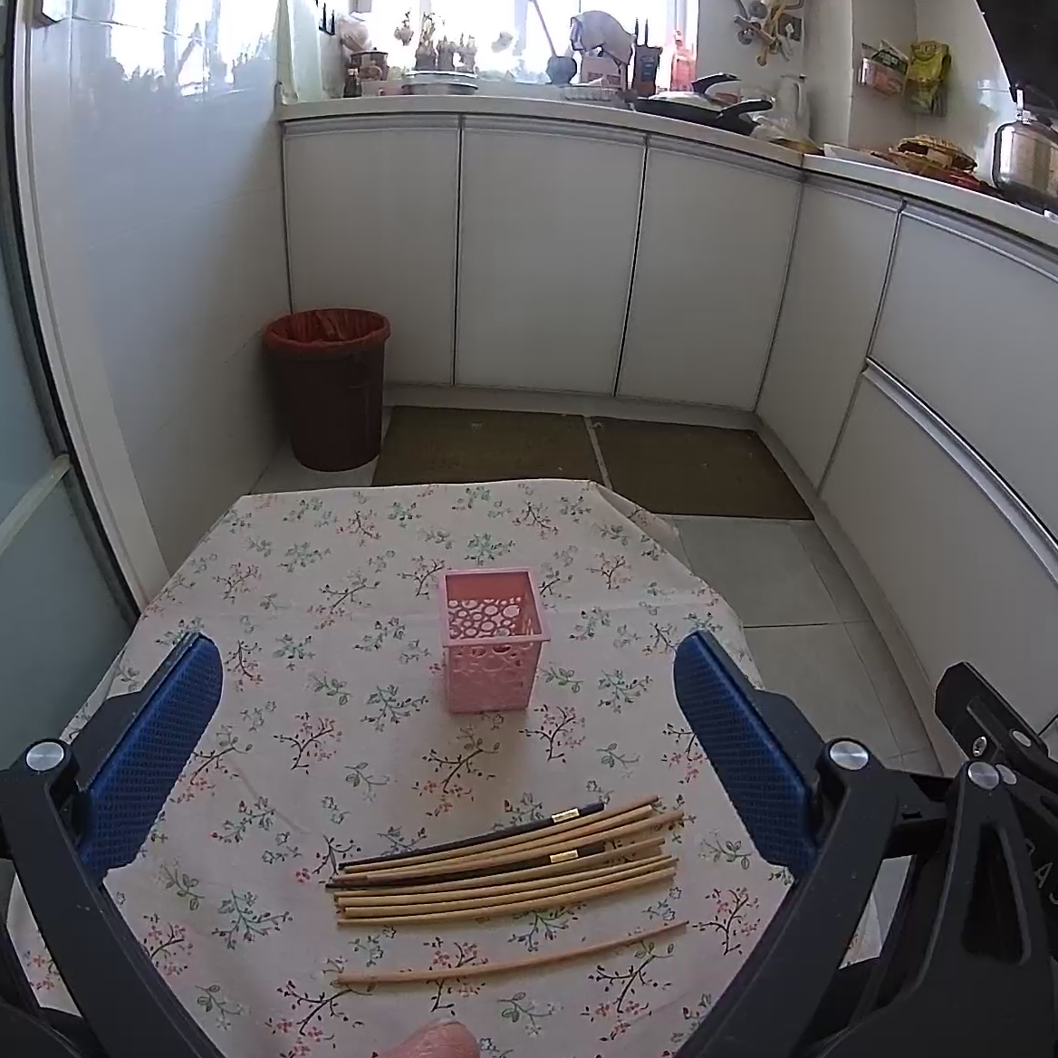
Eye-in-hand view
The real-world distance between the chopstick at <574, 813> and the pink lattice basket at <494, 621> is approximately 6.8 in.
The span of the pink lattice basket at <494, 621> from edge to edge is 2.9 in.
